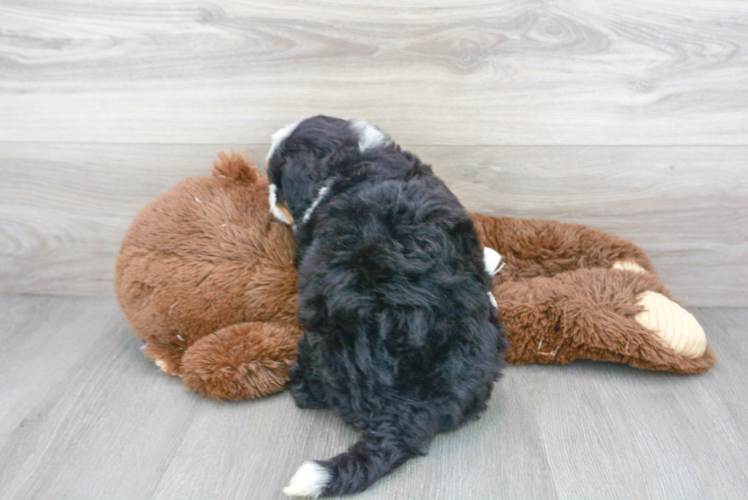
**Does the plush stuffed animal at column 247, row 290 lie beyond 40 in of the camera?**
No.

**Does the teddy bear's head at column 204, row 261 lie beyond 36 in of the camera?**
No.

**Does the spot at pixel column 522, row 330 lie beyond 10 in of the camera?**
Yes.

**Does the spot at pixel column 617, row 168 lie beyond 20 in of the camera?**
Yes.

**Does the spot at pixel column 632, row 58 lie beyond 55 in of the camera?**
No.

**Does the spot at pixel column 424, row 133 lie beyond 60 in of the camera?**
No.

